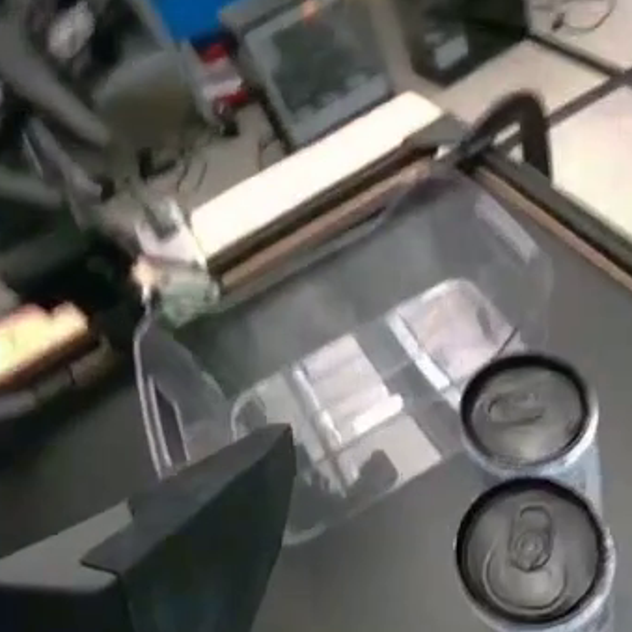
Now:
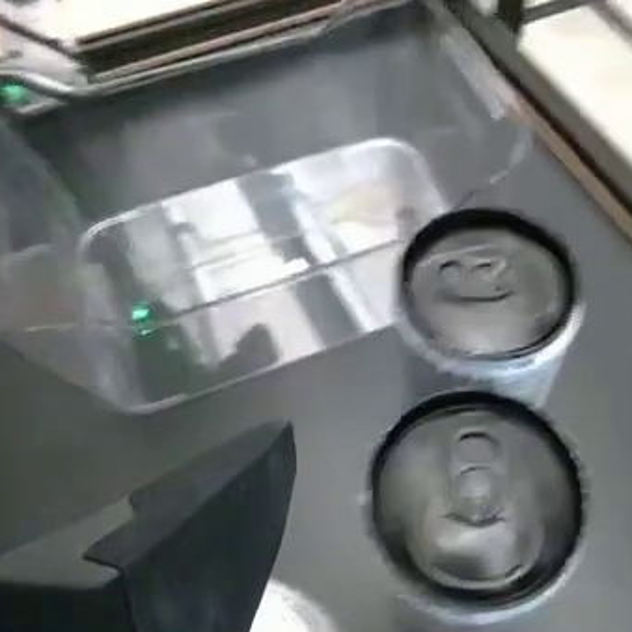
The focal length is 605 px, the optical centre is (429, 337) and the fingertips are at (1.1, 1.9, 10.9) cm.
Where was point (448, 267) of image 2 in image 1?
[496, 403]
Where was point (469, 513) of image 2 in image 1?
[524, 563]
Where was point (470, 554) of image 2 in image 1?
[529, 591]
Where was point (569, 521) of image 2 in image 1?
[595, 557]
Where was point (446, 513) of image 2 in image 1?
[511, 565]
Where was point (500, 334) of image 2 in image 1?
[542, 444]
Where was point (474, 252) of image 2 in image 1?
[513, 388]
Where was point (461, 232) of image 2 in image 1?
[502, 374]
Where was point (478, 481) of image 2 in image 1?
[529, 540]
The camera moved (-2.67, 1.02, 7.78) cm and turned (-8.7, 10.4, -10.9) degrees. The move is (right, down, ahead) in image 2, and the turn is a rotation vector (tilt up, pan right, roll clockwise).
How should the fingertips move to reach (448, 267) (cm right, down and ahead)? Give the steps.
In image 1: (496, 403)
Lens distortion: small
Without the rotation = (496, 403) rotated by (8.7, -10.4, 10.9) degrees = (381, 312)
Disparity in x = 381 - 448 = -67 px
Pixels from centre = 381 - 429 = -48 px
Depth = (focal length × move right - pixels from centre × move ahead) / disparity = (605 × (-2.67) - (-48) × 7.78) / (-67) = (-1615.35 - (-373.44)) / (-67) = -1241.91 / (-67) = 18.5 cm
Right of the camera = (x - centre x) × depth / focal length = (448 - 429) × 18.5 / 605 = 0.6 cm
Down from the camera = (y - centre y) × depth / focal length = (267 - 337) × 18.5 / 605 = -2.1 cm
Offset = (right, down, depth) - fingertips = (0.6, -2.1, 18.5) - (1.1, 1.9, 10.9) = (-0.5, -4.0, 7.6) cm
If I closed now, would that point be between the fingertips? no
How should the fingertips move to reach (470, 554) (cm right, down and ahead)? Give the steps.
In image 1: (529, 591)
Lens distortion: small
Without the rotation = (529, 591) rotated by (8.7, -10.4, 10.9) degrees = (378, 491)
Disparity in x = 378 - 470 = -92 px
Pixels from centre = 378 - 429 = -51 px
Depth = (focal length × move right - pixels from centre × move ahead) / disparity = (605 × (-2.67) - (-51) × 7.78) / (-92) = (-1615.35 - (-396.78)) / (-92) = -1218.57 / (-92) = 13.2 cm
Right of the camera = (x - centre x) × depth / focal length = (470 - 429) × 13.2 / 605 = 0.9 cm
Down from the camera = (y - centre y) × depth / focal length = (554 - 337) × 13.2 / 605 = 4.7 cm
Offset = (right, down, depth) - fingertips = (0.9, 4.7, 13.2) - (1.1, 1.9, 10.9) = (-0.2, 2.8, 2.3) cm
If I closed now, would that point be between the fingertips? no
